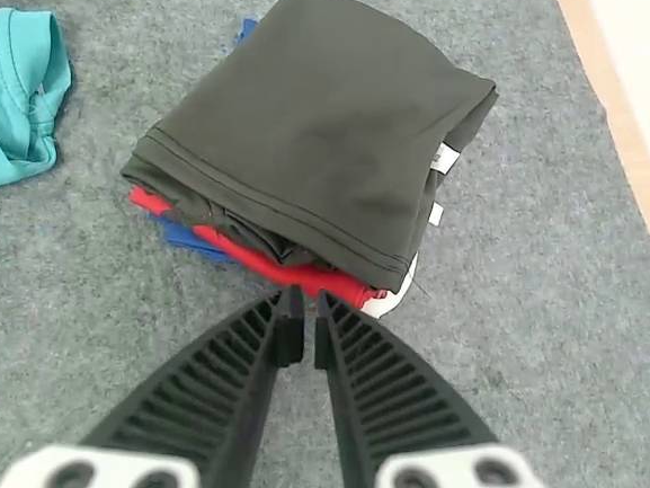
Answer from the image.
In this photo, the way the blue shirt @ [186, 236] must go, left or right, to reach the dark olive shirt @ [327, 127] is right.
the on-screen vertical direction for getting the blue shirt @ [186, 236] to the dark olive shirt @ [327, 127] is up
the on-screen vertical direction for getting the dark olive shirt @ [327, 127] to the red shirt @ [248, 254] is down
